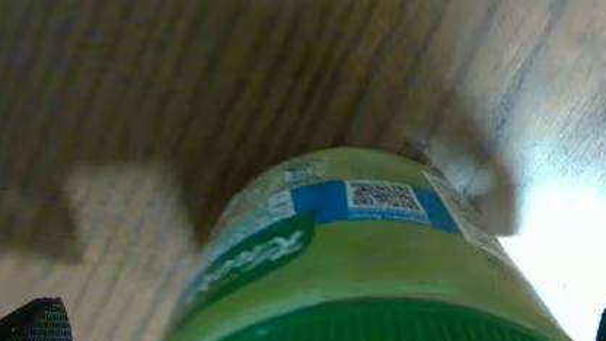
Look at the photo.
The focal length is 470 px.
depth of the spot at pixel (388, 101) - 0.103 m
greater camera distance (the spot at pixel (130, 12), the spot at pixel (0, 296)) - The spot at pixel (0, 296)
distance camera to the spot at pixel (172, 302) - 0.122 m
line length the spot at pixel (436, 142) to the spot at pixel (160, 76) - 0.062 m
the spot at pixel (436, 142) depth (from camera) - 0.105 m
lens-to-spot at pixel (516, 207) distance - 0.109 m
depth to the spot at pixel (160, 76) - 0.103 m
